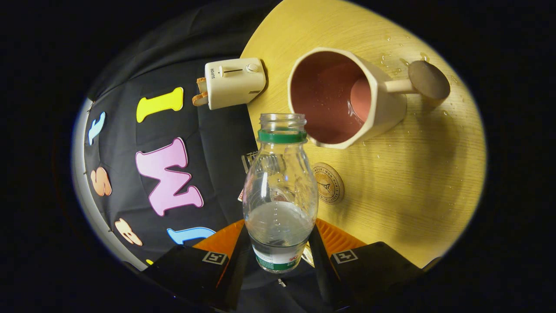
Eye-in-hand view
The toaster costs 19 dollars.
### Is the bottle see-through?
Yes, it's clear.

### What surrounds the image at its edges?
The edges are black, leaving a rounded, fisheye-like view.

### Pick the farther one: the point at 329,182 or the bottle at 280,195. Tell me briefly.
Farther: the point at 329,182

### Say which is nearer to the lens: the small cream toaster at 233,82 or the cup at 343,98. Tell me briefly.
The nearer one is the cup.

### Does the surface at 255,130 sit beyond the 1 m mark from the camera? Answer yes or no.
No.

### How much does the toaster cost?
The toaster costs 19 dollars.

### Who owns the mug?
Can't tell from the photo.

